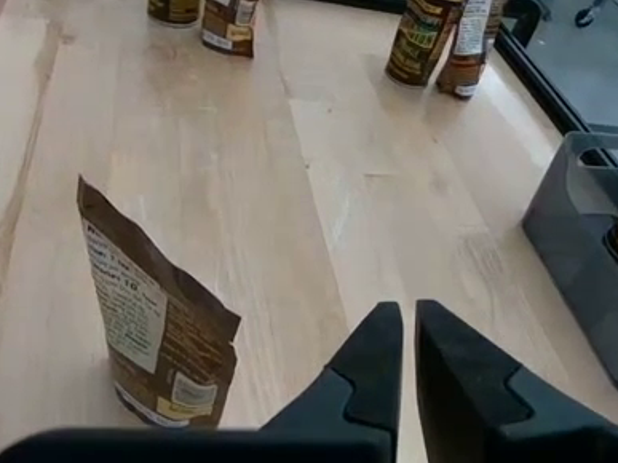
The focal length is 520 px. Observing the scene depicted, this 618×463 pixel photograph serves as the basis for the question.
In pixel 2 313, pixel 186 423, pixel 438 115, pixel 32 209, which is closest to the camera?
pixel 186 423

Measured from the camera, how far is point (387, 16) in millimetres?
642

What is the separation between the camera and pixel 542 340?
1.118 ft

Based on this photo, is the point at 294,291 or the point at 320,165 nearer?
the point at 294,291

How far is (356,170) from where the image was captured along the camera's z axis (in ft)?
1.380

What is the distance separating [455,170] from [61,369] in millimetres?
337

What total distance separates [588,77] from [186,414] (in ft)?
10.344

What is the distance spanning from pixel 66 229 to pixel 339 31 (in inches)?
15.32

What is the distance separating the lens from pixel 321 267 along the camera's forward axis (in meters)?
0.344

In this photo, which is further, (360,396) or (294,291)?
(294,291)

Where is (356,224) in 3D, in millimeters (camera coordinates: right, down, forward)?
(36, -5, 378)

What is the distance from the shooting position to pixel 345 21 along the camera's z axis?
602 millimetres

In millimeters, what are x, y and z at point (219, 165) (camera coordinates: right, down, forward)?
(-65, -49, 390)

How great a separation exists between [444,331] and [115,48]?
0.454m

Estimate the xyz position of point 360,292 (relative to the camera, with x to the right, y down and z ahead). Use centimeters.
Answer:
(3.4, 4.0, 33.6)

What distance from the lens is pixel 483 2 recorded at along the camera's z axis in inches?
19.08

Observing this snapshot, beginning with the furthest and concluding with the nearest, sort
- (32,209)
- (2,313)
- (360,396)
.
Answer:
(32,209)
(2,313)
(360,396)

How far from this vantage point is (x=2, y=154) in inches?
13.82

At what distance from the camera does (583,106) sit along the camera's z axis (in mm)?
2499

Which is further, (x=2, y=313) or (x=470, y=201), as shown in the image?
(x=470, y=201)

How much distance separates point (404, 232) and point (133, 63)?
0.272m

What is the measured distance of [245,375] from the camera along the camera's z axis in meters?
0.282

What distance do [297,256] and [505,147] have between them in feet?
0.884
